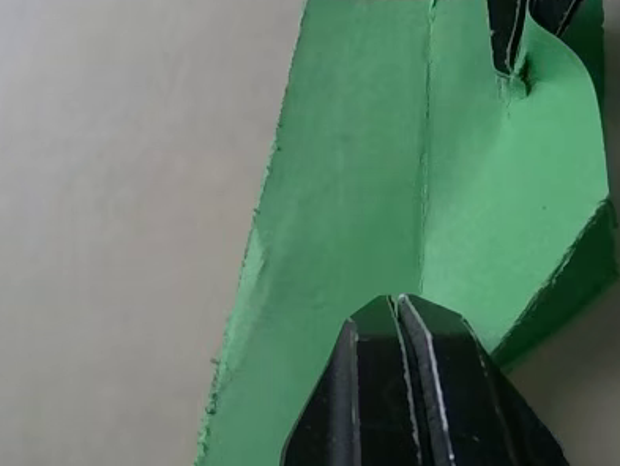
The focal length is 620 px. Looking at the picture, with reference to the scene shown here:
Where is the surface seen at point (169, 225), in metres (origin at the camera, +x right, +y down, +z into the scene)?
(-0.030, -0.002, 0.137)

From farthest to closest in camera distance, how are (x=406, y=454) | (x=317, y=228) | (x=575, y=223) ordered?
(x=317, y=228) > (x=575, y=223) > (x=406, y=454)

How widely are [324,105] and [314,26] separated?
0.115 feet

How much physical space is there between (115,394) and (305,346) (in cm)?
3.9

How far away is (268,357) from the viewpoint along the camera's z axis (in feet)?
0.354

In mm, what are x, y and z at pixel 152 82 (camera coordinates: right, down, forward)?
(-39, -37, 161)

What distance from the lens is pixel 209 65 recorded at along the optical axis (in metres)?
0.162

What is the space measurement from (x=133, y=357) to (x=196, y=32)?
0.296ft

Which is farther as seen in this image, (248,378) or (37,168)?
(37,168)

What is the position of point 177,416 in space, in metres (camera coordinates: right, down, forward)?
(-0.024, 0.033, 0.112)

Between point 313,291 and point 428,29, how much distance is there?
0.225ft

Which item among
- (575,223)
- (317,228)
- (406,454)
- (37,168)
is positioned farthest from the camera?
(37,168)

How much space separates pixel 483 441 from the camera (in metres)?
0.060

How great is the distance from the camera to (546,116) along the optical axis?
0.375 ft

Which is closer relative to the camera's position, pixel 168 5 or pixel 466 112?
pixel 466 112

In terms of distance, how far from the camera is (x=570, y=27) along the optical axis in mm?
143

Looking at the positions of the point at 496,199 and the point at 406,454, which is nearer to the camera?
the point at 406,454

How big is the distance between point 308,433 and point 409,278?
5.0 centimetres

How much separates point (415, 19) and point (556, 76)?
0.134 ft

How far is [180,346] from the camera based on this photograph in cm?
12.0

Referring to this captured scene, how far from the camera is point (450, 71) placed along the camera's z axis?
0.133 m

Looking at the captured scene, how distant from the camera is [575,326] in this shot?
0.365 feet

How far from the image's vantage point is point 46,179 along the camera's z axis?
0.150 meters
